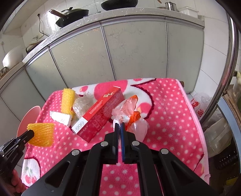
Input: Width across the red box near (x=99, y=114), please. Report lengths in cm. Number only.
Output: 5
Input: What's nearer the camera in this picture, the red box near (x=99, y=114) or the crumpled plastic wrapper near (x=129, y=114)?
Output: crumpled plastic wrapper
